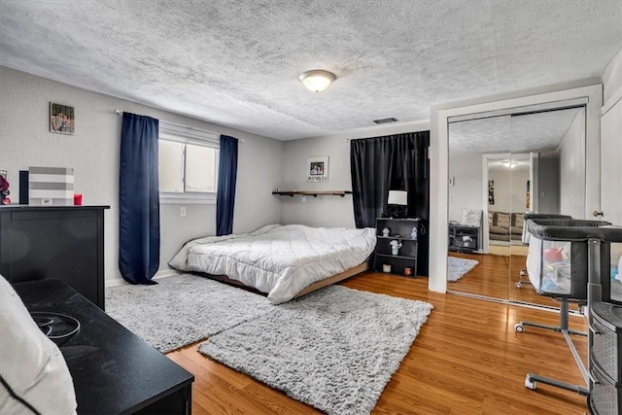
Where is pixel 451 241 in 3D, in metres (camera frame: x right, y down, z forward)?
(1.68, 0.41, 3.63)

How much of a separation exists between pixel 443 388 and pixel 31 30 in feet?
11.8

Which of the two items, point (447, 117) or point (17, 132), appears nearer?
point (17, 132)

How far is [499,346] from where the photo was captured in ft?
7.48

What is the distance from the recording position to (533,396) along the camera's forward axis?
1.70 meters

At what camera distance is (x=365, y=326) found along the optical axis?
2539 millimetres

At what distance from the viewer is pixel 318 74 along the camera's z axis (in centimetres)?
271

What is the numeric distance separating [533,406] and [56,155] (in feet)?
14.4

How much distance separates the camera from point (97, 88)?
10.8 ft

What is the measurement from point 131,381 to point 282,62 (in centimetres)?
249

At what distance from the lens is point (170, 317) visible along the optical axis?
2.68 meters

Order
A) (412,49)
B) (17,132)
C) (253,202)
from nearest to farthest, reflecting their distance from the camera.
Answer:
1. (412,49)
2. (17,132)
3. (253,202)

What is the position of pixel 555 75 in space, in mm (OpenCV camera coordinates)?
(2230, -1206, 2766)

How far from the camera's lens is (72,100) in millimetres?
3225

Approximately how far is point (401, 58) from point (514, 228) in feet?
7.29

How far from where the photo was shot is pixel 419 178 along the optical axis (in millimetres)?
4418

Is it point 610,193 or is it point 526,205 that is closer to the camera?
point 610,193

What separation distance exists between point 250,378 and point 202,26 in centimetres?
230

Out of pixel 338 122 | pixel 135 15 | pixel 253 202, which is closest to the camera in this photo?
pixel 135 15

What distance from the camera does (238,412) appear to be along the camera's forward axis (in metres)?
1.54

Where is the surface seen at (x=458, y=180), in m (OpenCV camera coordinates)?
(1.75, -0.32, 3.61)

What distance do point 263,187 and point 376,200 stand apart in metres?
2.07
